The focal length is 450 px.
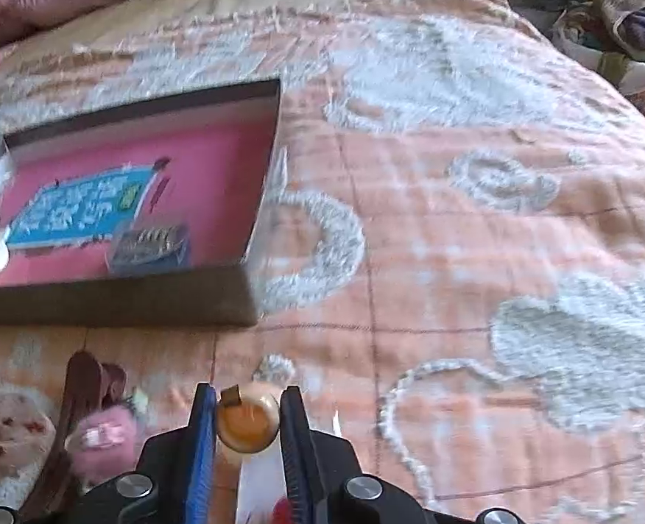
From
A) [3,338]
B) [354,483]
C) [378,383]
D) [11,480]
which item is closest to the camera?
[354,483]

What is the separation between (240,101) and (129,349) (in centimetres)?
23.8

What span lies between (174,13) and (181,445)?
0.948 meters

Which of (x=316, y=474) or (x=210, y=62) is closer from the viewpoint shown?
(x=316, y=474)

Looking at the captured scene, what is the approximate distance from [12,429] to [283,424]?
120 millimetres

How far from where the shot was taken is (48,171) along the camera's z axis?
14.38 inches

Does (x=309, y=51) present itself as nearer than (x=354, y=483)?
No

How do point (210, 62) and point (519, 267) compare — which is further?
point (210, 62)

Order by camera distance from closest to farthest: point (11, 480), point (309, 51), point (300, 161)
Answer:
point (11, 480), point (300, 161), point (309, 51)

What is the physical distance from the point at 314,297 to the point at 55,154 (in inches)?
12.98

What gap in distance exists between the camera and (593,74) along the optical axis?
427 millimetres

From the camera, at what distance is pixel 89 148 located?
1.256 ft

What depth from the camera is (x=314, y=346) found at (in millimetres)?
211

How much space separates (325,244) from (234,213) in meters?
0.065

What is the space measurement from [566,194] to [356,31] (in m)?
0.403

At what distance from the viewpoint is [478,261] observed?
24.1cm

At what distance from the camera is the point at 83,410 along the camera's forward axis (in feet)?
0.606

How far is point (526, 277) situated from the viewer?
232mm

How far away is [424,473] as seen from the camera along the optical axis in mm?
166

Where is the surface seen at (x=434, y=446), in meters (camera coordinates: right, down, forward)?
(0.049, 0.076, 0.175)

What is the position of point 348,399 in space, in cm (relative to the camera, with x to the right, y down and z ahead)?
(1.3, 6.0, 19.2)

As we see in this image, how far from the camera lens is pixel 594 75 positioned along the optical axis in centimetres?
42.2

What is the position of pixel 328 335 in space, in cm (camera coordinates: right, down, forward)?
(0.3, 3.5, 21.4)
